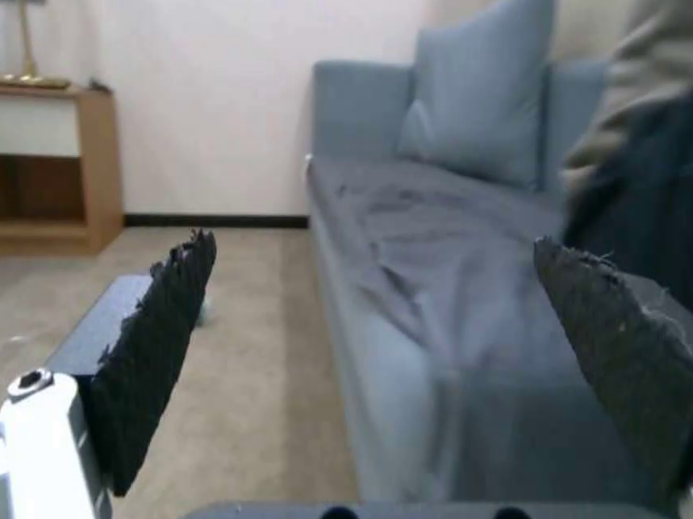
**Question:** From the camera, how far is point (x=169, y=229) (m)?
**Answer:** 1.76 m

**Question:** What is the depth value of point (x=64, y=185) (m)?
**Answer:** 1.66 m

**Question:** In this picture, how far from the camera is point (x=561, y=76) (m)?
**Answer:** 1.11 m

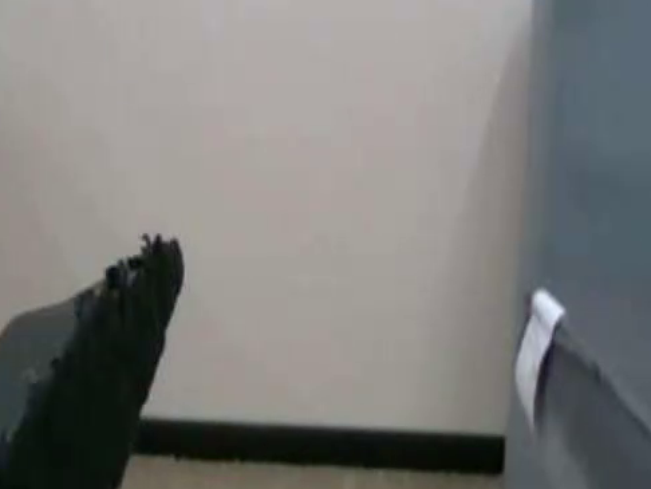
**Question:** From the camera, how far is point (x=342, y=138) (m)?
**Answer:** 0.98 m

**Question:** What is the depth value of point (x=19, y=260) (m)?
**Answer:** 1.04 m

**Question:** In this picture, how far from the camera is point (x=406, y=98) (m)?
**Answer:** 0.96 m

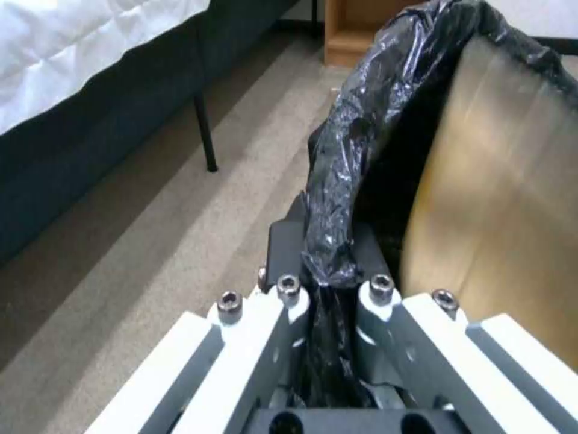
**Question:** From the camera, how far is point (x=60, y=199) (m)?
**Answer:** 0.43 m

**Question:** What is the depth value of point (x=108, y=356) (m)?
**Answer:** 0.51 m

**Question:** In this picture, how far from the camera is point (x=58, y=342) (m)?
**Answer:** 0.53 m

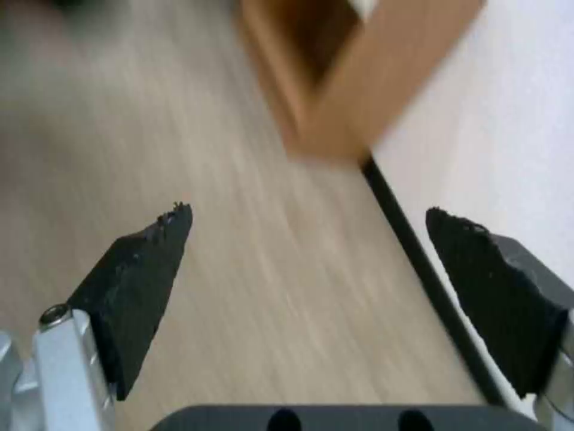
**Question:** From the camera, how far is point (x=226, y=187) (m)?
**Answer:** 0.52 m

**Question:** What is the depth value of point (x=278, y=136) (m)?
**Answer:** 0.71 m

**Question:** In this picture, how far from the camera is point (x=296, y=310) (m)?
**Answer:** 0.48 m

